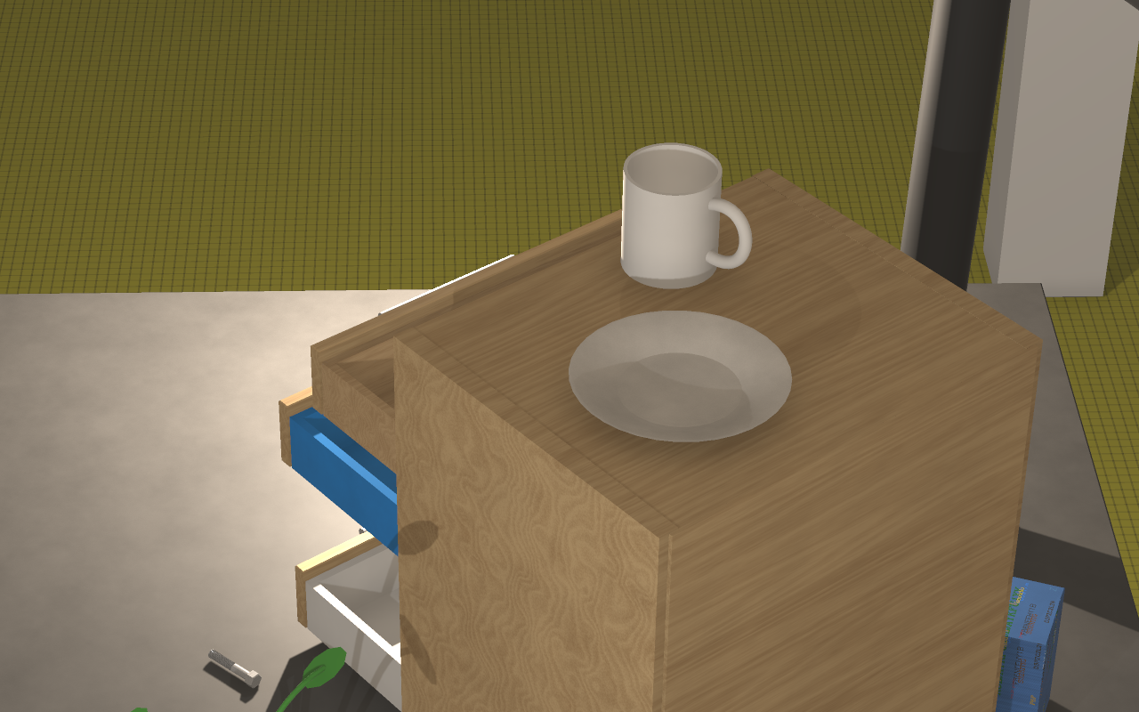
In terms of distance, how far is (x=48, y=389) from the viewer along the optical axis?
2.974 m

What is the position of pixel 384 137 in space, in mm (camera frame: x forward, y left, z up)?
(4675, 280, 332)

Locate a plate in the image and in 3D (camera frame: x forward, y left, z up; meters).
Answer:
(680,376), at (2.253, -0.081, -0.015)

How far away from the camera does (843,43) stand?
492.7 cm

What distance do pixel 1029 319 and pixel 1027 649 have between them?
653 mm

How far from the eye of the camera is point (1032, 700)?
8.328 ft

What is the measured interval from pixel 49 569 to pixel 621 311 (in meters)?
0.699

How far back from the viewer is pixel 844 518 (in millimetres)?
2236

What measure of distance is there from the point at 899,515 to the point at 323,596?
1.878 ft

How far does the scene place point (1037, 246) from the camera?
4296 mm

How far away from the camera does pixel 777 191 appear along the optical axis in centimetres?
246.5

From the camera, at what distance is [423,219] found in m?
4.493

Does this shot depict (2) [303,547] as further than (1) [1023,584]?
Yes

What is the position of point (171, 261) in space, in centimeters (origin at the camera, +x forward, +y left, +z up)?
(439.5, 56.9, 13.5)

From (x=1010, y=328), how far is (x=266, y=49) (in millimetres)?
2736

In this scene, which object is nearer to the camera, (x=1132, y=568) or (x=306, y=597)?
(x=306, y=597)

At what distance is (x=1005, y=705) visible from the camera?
2.551m

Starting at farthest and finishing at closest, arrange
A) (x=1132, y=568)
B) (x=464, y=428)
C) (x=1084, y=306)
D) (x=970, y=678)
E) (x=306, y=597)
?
1. (x=1084, y=306)
2. (x=1132, y=568)
3. (x=306, y=597)
4. (x=970, y=678)
5. (x=464, y=428)

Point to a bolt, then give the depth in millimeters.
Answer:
[236,668], 2636 millimeters
